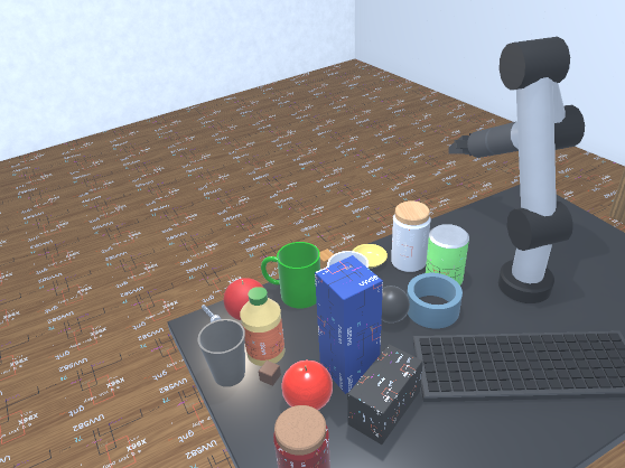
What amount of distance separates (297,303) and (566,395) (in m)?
0.48

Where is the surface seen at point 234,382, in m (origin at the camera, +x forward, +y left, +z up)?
(0.898, 0.127, -0.242)

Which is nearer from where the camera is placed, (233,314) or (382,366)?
(382,366)

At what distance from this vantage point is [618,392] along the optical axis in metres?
0.84

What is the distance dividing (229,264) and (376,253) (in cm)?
149.2

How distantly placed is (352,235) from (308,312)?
1671 mm

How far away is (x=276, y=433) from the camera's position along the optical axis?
2.283 ft

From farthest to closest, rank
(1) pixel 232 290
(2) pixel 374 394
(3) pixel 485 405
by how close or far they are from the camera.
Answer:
1. (1) pixel 232 290
2. (3) pixel 485 405
3. (2) pixel 374 394

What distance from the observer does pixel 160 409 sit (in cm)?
192.2

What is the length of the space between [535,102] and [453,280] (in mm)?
341

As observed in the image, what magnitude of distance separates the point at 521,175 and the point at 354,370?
1.447 feet

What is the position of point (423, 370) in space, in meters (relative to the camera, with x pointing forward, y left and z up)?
(0.891, -0.182, -0.222)

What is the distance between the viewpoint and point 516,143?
1.02m

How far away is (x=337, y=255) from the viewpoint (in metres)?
1.02

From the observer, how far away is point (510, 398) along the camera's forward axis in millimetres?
847

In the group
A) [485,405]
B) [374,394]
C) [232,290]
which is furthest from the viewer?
[232,290]

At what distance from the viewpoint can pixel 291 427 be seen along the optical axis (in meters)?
0.70

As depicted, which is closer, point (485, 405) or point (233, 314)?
point (485, 405)

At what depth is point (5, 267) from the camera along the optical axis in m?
2.62

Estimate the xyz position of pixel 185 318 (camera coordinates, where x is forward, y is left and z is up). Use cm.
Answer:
(103.5, 23.8, -15.9)

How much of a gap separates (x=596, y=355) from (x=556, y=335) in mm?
68

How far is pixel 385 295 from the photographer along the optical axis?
96.7 cm
